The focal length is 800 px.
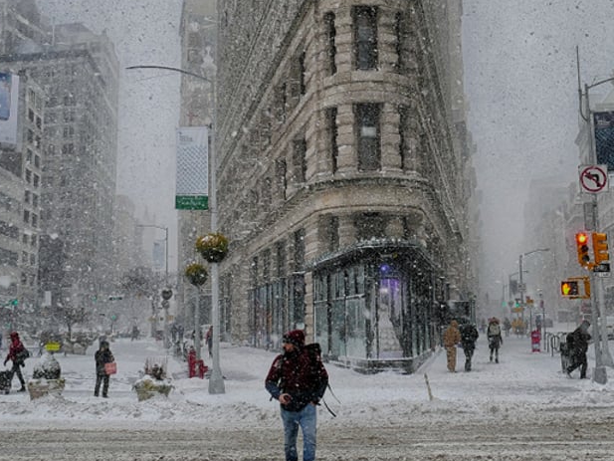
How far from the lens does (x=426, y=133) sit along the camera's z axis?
133 ft

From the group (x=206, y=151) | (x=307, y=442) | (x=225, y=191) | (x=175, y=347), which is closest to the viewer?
(x=307, y=442)

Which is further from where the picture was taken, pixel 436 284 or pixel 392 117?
pixel 436 284

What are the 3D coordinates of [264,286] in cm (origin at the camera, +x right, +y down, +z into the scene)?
(-244, 321, 4744)

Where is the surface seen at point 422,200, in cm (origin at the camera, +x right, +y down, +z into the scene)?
(473, -123, 3224)

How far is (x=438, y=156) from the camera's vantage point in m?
51.9

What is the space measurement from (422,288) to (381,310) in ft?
18.4

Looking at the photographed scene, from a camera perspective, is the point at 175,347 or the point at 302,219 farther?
the point at 175,347

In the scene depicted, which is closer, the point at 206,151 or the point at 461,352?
the point at 206,151

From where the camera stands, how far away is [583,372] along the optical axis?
2274 cm

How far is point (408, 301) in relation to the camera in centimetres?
2688

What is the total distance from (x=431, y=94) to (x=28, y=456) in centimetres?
3694

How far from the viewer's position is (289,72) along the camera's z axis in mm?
38006

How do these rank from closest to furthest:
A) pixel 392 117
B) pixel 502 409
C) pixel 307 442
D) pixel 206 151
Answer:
pixel 307 442, pixel 502 409, pixel 206 151, pixel 392 117

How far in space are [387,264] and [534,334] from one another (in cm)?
1800

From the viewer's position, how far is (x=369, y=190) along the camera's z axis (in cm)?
3026

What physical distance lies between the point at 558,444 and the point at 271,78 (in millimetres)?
34916

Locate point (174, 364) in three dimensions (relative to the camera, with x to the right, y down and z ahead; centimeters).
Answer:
(-600, 610, 3777)

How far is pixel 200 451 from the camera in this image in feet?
38.5

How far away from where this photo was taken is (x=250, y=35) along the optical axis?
5581 centimetres

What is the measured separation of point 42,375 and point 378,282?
1054cm

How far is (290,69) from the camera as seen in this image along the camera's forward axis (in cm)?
3774

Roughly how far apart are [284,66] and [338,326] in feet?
51.8
